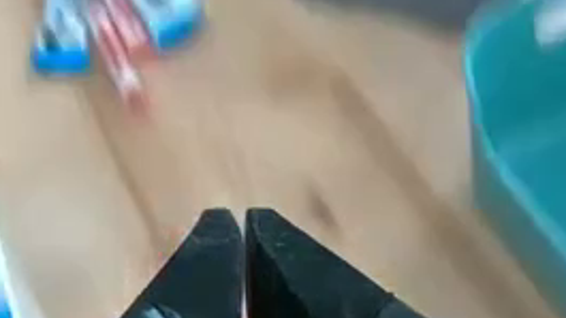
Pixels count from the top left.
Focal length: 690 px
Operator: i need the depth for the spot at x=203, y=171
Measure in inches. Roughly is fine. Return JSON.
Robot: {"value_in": 13}
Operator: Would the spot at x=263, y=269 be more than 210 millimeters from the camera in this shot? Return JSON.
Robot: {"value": false}
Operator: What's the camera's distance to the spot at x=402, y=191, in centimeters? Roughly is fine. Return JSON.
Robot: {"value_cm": 31}
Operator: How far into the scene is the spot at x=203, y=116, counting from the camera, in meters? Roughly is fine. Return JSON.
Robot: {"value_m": 0.34}
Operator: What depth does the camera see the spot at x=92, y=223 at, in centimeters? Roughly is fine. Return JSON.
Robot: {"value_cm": 31}
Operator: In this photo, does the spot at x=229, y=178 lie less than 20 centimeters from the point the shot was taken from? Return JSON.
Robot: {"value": false}
